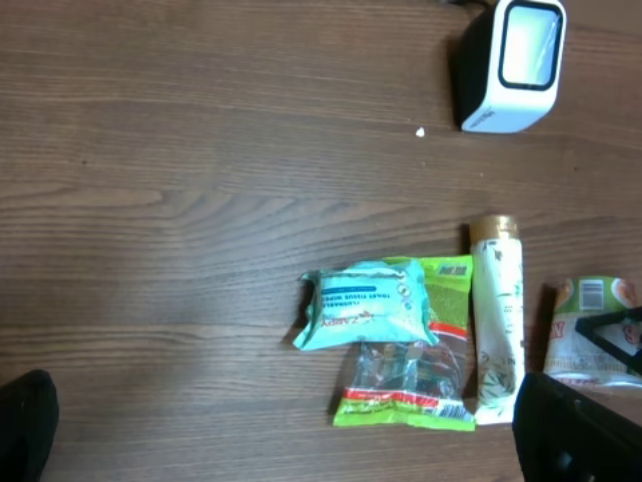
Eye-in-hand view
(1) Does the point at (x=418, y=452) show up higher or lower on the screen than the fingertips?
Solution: Lower
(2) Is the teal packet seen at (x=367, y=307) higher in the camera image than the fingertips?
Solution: Yes
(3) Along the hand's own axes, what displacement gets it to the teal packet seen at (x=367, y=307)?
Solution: Right: 7.8 cm; down: 14.7 cm; forward: 24.7 cm
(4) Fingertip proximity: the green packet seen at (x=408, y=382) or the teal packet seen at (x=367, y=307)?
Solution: The teal packet
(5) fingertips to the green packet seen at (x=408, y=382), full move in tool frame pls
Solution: Right: 12.3 cm; down: 22.6 cm; forward: 23.9 cm
